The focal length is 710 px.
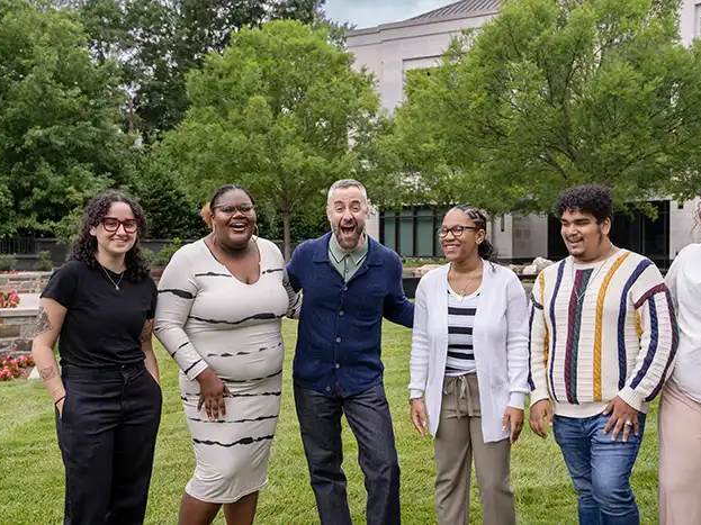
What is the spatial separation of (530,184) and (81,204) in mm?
18821

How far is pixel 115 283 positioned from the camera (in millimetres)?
3559

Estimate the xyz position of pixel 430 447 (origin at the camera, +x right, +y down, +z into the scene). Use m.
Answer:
(0.70, 1.63, 6.23)

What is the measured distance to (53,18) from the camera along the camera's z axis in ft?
102

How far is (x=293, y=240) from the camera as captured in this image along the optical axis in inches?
1382

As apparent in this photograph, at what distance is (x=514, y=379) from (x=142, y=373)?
1871mm

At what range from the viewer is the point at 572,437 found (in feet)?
11.3

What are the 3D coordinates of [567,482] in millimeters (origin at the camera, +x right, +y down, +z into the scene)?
(1646, 1671, 5366)

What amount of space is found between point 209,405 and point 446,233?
1.52 meters

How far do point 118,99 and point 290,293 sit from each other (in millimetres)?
30991

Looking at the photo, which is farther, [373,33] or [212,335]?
[373,33]

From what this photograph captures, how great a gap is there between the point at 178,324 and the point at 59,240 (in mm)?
24569

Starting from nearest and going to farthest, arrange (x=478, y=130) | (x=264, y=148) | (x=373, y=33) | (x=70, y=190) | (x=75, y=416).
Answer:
(x=75, y=416) → (x=478, y=130) → (x=264, y=148) → (x=70, y=190) → (x=373, y=33)

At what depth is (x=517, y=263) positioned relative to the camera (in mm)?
31821

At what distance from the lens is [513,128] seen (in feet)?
47.9

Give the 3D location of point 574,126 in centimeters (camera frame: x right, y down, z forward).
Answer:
(452, -275, 1430)

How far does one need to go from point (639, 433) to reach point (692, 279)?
76cm

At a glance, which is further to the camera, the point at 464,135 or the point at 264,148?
the point at 264,148

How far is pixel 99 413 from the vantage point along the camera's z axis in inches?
134

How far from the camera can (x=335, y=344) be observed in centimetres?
379

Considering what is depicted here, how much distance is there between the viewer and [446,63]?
17014mm

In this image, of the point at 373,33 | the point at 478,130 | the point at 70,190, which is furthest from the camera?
the point at 373,33

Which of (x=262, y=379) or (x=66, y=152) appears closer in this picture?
(x=262, y=379)
